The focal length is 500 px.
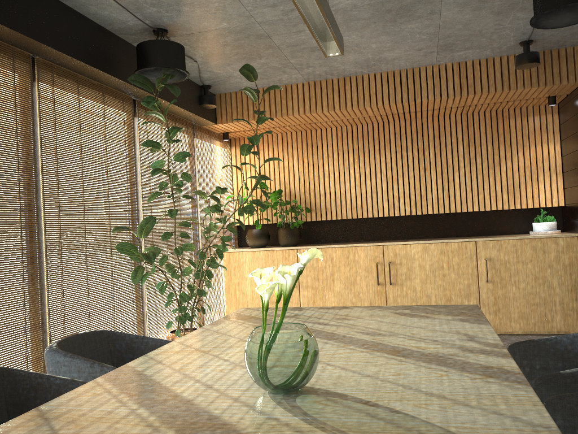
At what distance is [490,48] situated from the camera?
19.1ft

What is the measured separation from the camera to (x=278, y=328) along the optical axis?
74.5 inches

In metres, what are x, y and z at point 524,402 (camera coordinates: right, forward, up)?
(0.79, 1.68, -0.62)

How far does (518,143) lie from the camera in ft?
23.3

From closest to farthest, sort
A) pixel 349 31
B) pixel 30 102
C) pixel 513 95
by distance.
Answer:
pixel 30 102 → pixel 349 31 → pixel 513 95

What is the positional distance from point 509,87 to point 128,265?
16.2 feet

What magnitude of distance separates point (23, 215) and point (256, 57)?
9.95 ft

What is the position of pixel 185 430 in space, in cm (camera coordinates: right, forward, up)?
(-33, 161, -69)

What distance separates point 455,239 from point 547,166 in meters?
1.70

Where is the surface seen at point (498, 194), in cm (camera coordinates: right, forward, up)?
(300, 716, 32)

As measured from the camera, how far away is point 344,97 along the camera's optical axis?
259 inches

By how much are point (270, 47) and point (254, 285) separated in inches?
139

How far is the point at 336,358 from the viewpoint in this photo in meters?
2.37

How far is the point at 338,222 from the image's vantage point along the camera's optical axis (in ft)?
26.1

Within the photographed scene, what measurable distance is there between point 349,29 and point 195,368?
3847mm

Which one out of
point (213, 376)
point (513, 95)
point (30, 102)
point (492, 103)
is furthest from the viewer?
point (492, 103)

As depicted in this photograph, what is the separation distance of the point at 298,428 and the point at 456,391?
0.64 m

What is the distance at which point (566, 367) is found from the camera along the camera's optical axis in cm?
274

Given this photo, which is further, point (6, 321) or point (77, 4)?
point (77, 4)

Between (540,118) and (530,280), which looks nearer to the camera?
(530,280)

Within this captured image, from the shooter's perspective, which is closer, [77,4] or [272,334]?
[272,334]

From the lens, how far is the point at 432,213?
24.9ft

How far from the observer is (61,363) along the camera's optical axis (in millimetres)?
2907
